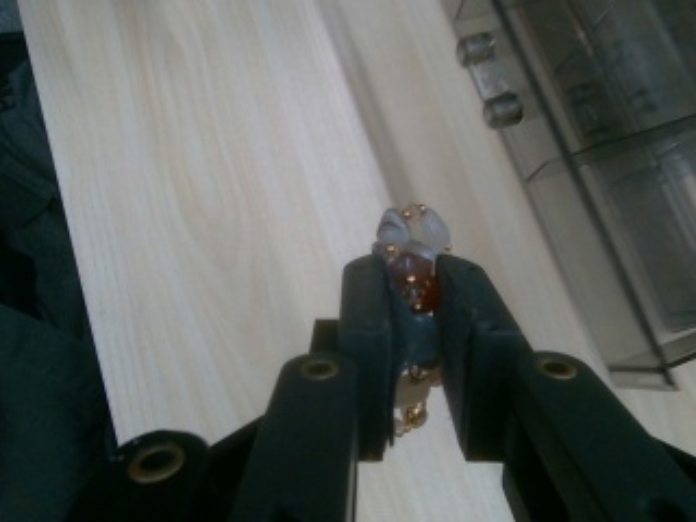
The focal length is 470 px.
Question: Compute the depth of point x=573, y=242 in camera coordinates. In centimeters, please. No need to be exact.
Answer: 24 cm

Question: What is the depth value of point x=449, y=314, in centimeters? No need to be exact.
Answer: 9 cm

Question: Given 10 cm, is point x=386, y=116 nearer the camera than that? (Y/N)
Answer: N

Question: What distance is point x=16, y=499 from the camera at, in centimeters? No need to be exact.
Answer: 24 cm

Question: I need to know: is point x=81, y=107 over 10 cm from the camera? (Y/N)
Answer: Y

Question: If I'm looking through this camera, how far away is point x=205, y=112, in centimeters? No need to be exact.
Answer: 24 cm

